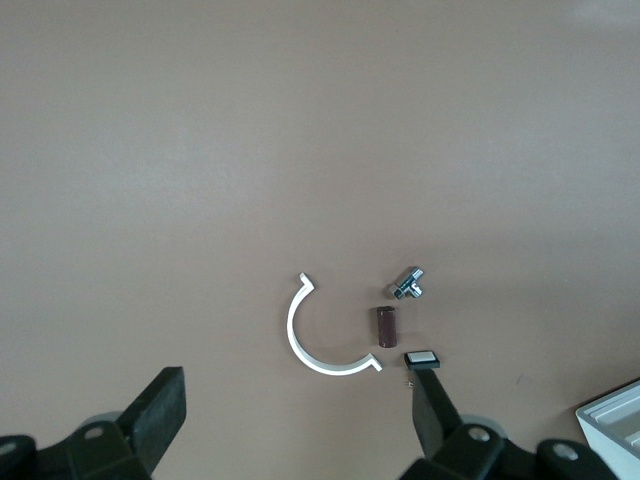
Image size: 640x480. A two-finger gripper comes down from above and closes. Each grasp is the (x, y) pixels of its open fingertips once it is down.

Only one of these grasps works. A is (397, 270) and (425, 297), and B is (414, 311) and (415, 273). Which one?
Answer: A

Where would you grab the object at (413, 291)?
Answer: [[398, 272], [421, 298]]

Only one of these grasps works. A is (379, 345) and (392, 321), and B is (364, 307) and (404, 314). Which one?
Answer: B

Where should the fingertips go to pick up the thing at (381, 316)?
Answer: [[370, 326], [399, 323]]

